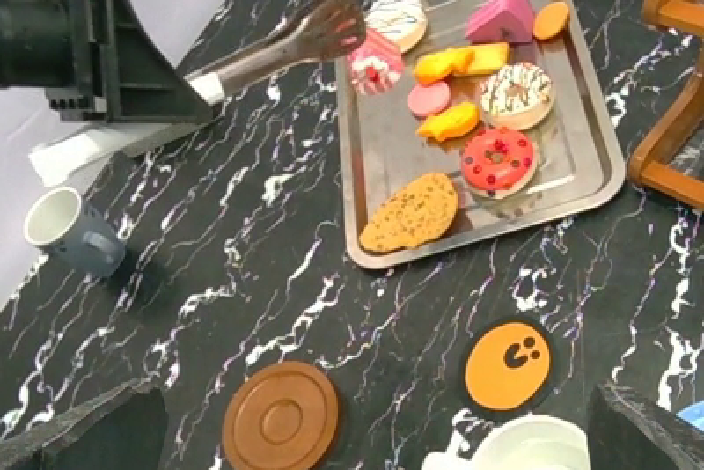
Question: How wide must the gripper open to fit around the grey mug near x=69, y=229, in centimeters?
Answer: roughly 6.4 cm

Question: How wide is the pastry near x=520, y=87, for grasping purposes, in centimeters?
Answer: roughly 6.7 cm

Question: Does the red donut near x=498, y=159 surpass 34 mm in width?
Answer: yep

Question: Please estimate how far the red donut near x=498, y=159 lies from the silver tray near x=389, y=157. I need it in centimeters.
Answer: roughly 12.9 cm

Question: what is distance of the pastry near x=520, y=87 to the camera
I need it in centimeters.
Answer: roughly 71.4 cm

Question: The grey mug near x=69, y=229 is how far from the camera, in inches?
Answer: roughly 29.6 in

